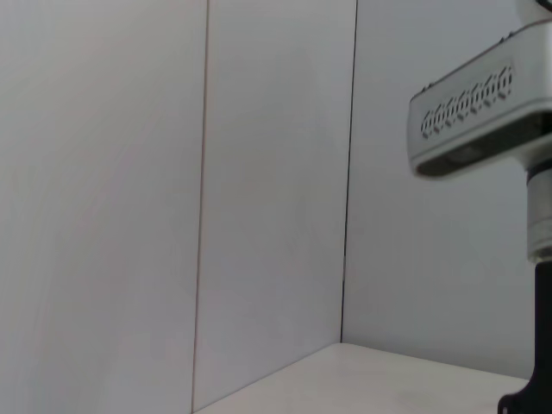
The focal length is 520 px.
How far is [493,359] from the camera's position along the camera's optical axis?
0.769m

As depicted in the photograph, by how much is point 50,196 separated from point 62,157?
32 millimetres

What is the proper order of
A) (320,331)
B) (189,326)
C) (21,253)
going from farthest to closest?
(320,331), (189,326), (21,253)

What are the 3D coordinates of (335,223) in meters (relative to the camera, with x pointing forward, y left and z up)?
(0.838, -0.105, -0.023)

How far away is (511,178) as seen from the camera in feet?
2.478

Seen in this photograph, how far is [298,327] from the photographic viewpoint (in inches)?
29.70

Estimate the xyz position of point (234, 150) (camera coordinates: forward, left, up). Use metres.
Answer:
(0.605, 0.042, 0.068)

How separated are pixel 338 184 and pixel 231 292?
304 mm

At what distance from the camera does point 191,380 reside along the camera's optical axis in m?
0.567

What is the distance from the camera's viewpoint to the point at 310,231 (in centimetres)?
76.8

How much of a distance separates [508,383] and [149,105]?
60.5 centimetres

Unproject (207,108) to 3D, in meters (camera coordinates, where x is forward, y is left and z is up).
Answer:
(0.561, 0.067, 0.108)

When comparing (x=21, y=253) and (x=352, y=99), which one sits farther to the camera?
(x=352, y=99)

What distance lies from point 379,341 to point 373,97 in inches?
15.53

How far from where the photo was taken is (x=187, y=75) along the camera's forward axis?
532 millimetres

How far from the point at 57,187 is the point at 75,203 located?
21 mm

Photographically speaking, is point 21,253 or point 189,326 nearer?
point 21,253

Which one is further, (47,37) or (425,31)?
(425,31)

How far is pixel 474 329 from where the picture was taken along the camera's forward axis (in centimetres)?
78.2

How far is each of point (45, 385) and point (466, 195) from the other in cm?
61.5

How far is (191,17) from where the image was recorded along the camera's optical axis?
534 mm

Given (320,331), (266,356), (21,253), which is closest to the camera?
(21,253)

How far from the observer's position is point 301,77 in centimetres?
72.6
